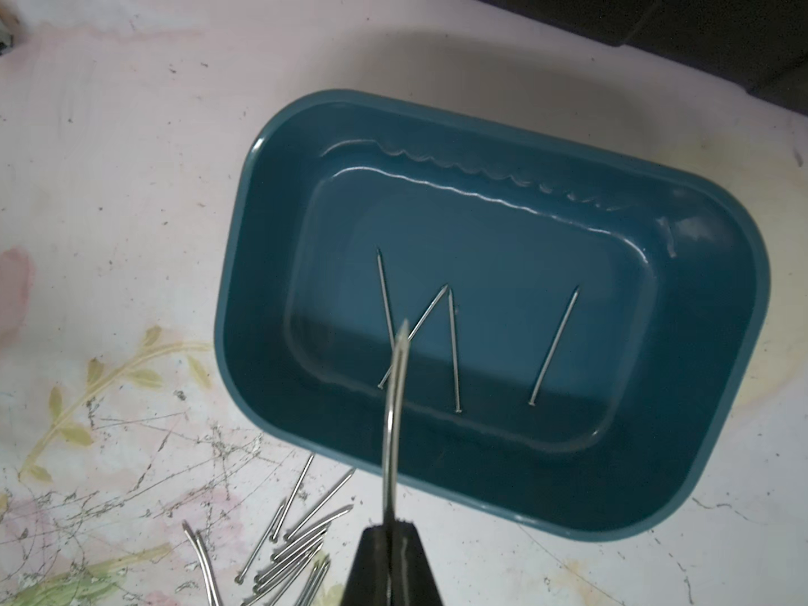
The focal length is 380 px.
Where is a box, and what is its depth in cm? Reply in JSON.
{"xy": [253, 234], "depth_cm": 20.0}
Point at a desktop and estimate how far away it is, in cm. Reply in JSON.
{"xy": [85, 175], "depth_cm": 26.8}
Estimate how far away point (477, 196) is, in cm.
23.0
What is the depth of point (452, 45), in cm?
22.5
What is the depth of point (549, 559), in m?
0.258
